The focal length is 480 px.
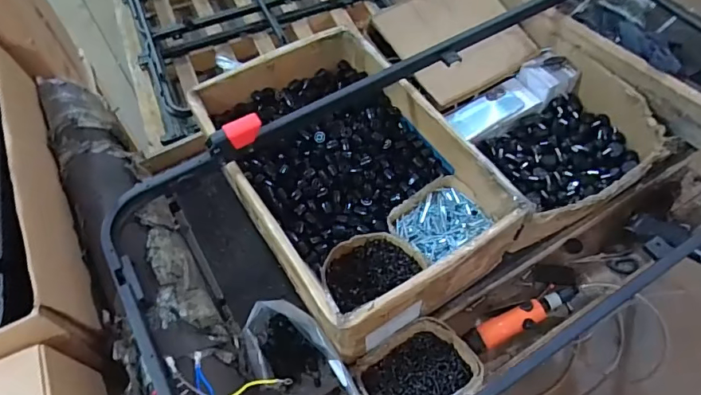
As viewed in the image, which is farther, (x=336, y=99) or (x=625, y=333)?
(x=625, y=333)

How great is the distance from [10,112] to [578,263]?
0.99m

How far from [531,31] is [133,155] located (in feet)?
2.72

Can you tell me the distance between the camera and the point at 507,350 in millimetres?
812

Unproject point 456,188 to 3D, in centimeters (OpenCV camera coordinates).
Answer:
(19.2, -1.7, 86.1)

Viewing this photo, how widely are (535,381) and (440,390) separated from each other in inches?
36.38

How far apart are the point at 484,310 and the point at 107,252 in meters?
0.62

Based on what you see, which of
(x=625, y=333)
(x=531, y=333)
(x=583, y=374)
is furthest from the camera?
(x=625, y=333)

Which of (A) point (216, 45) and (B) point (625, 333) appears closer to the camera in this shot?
(B) point (625, 333)

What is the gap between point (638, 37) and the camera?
2.973 ft

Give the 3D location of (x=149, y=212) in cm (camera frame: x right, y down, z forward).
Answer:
(-30.1, 2.2, 71.4)

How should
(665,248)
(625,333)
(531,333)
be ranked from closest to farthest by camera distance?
(665,248)
(531,333)
(625,333)

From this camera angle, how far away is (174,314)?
62.1cm

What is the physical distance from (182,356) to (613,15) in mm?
1005

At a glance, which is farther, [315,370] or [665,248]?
[315,370]

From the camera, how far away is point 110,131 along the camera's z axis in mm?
821

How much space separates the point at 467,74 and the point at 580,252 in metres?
0.41

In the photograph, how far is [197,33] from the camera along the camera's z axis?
6.851 feet

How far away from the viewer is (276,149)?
2.938ft

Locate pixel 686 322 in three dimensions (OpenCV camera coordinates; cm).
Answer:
(96.3, 35.8, 137.0)

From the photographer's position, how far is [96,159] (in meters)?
0.76

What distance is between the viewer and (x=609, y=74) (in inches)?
36.73

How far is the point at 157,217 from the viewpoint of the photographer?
2.336ft
